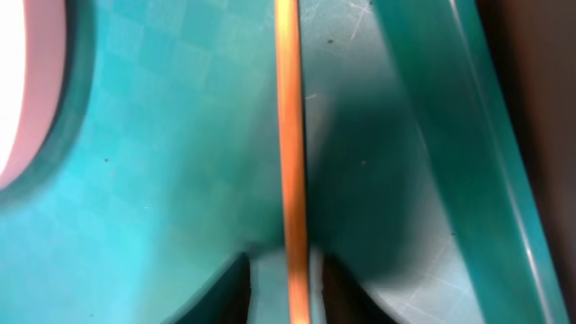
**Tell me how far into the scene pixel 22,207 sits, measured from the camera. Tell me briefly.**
Along the camera's viewing axis, pixel 22,207 is 5.0 inches out.

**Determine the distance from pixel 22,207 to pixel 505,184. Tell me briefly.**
The 3D distance between pixel 22,207 and pixel 505,184 comes to 7.1 inches.

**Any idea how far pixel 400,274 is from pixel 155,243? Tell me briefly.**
The vector from pixel 400,274 to pixel 155,243 has a length of 3.6 inches.

